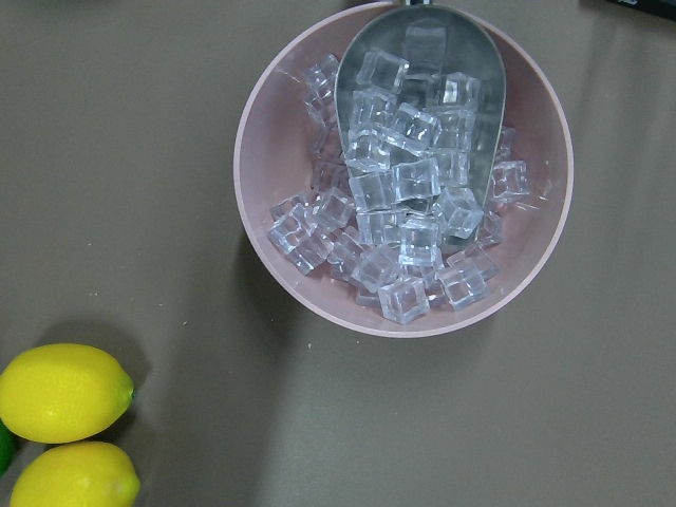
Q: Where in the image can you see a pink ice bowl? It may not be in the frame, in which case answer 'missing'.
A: 256,170
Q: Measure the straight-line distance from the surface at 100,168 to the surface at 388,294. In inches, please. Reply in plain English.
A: About 9.9in.
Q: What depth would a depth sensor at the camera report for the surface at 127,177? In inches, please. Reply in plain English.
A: 15.2in.
